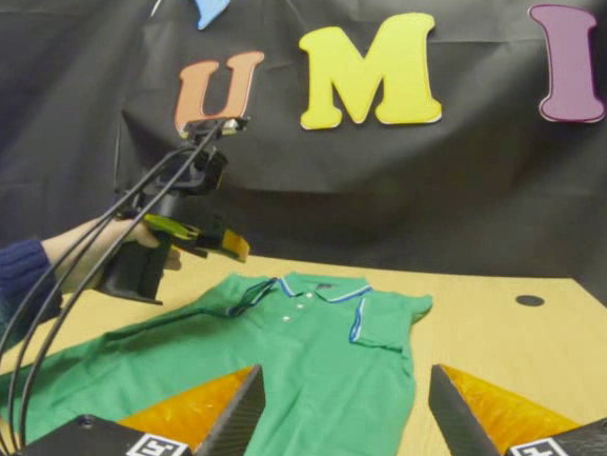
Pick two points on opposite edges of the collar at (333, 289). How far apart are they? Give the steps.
Real size ≈ 15.5 cm
Endpoints: (278, 285), (366, 292)
Size in pixels = sqrt((366 - 278)^2 + (292 - 285)^2) = 88 px
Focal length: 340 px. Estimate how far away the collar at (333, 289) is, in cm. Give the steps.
Depth = focal length * real size / size in pixels = 340 * 15.5 / 88 = 59.9 cm
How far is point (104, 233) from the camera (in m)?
0.266
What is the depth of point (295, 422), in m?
0.255
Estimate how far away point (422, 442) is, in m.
0.227
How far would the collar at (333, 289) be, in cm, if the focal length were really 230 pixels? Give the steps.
Depth = focal length * real size / size in pixels = 230 * 15.5 / 88 = 40.5 cm
